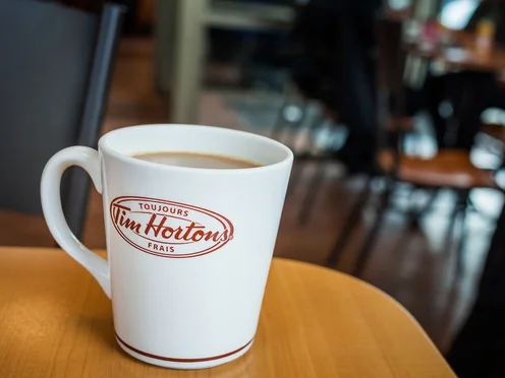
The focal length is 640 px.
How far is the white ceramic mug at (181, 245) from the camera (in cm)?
34.0
